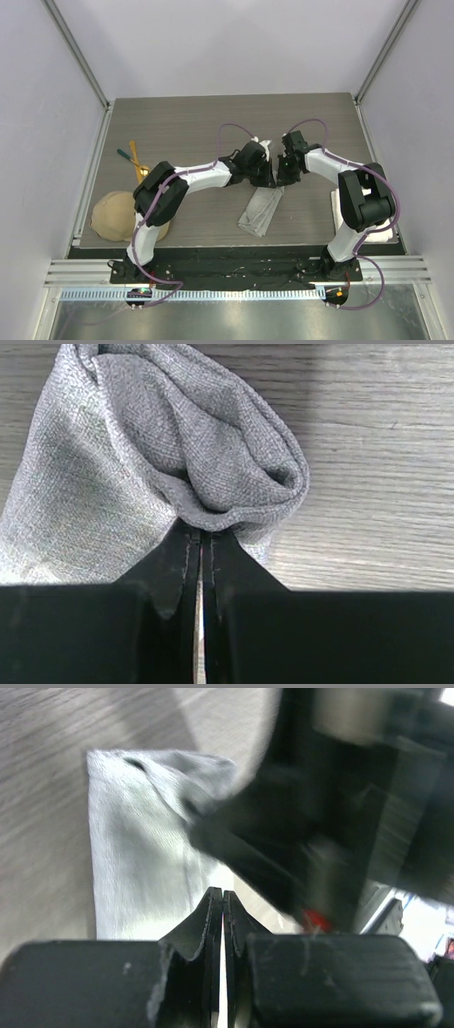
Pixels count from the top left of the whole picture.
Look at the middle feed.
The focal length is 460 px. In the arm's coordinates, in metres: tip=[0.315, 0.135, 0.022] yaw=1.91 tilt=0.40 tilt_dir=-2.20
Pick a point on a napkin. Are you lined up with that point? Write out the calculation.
Napkin: pixel (152, 454)
Spot straight below the gripper: (210, 503)
Offset right in the image ≈ -0.011 m
Offset up in the image ≈ 0.030 m
Image right, in the arm's axes = (cos(yaw), sin(yaw)) = (cos(1.91), sin(1.91)) = (-0.333, 0.943)
Image up, in the arm's axes = (-sin(yaw), cos(yaw)) = (-0.943, -0.333)
Move = offset right · image right + offset up · image up = -0.011 · (-0.333, 0.943) + 0.030 · (-0.943, -0.333) = (-0.025, -0.020) m
Goal = tip + move = (0.315, 0.135) + (-0.025, -0.020) = (0.290, 0.115) m
Length of the move = √((-0.025)² + (-0.020)²) = 0.032 m
Lined up (within 0.02 m)? 0.032 ≥ 0.02, so no
